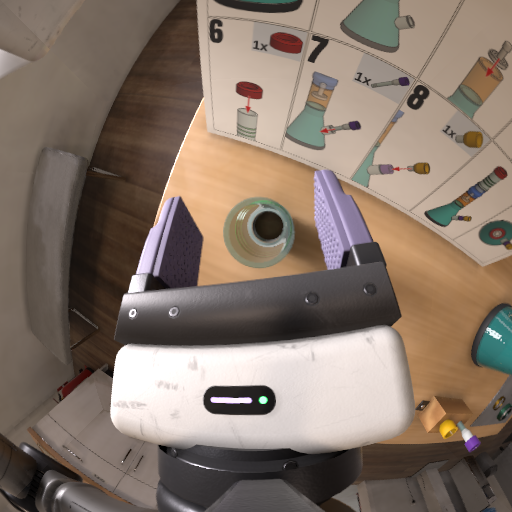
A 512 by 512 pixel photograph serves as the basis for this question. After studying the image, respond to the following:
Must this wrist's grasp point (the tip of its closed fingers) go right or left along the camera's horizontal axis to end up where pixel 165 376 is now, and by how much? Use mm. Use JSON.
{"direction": "left", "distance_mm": 24}

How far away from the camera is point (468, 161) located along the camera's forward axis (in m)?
0.12

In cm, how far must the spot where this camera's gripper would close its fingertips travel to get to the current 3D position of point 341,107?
11.8

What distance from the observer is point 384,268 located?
2.48 inches

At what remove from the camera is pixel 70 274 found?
1288 mm

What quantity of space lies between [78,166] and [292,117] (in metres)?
0.96

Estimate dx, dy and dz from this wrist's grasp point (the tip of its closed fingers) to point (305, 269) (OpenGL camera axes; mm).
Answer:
(58, -43, -124)

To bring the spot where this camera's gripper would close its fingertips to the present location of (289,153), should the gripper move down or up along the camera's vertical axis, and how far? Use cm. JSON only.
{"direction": "up", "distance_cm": 8.0}

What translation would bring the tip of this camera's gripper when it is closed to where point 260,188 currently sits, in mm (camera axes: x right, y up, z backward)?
(7, 46, -114)

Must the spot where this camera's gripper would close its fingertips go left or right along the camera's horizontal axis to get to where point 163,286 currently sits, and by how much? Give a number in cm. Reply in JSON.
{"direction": "left", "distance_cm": 3.9}

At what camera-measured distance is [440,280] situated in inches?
9.13

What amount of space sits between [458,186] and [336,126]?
133 millimetres

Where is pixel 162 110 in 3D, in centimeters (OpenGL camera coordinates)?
(-52.5, 81.6, -101.6)

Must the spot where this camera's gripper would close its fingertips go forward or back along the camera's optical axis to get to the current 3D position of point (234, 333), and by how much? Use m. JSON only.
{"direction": "back", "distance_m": 0.067}

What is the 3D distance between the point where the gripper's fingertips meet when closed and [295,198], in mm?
126

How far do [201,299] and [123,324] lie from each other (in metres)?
0.03

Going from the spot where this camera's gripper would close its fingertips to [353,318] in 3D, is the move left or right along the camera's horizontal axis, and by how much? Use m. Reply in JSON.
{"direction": "right", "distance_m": 0.029}

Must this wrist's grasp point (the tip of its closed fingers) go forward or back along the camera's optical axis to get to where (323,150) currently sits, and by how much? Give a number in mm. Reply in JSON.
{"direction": "forward", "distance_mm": 71}

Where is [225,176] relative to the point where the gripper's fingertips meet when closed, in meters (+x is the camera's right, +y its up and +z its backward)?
(-0.032, 0.062, -0.117)

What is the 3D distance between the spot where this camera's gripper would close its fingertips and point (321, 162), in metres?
0.13
